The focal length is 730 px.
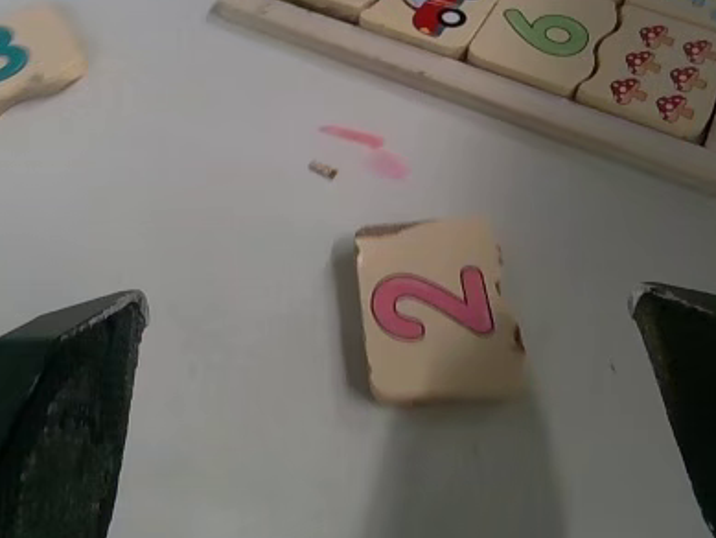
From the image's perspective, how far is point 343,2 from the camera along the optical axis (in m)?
0.179

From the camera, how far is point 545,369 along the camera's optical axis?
13.2 cm

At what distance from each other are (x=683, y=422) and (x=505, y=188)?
2.81 inches

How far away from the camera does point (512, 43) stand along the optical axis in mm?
172

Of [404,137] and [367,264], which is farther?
[404,137]

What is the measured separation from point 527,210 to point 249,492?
0.078 m

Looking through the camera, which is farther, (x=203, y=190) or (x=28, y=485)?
(x=203, y=190)

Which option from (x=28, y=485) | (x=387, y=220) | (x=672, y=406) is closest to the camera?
(x=28, y=485)

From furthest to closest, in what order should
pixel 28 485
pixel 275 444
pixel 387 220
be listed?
pixel 387 220 > pixel 275 444 > pixel 28 485

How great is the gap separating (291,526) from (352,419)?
0.79 inches

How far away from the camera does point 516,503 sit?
0.118 metres

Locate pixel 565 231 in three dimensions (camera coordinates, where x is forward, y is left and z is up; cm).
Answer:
(14.9, -4.2, 0.8)

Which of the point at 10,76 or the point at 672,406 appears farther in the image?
the point at 10,76

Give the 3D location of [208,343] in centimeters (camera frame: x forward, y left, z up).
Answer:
(13.1, 2.7, -1.3)

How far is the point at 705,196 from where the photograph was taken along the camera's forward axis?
0.508 feet

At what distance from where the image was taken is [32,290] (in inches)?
5.36

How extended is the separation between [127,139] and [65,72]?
0.082ft

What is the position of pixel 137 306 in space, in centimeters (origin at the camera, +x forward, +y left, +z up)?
(9.7, 3.0, -0.5)

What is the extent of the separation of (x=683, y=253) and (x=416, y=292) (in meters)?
0.055

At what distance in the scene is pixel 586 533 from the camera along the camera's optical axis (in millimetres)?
116

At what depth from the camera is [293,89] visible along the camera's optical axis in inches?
6.63

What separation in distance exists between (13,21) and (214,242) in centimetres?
8.7

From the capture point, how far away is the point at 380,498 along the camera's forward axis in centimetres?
11.8
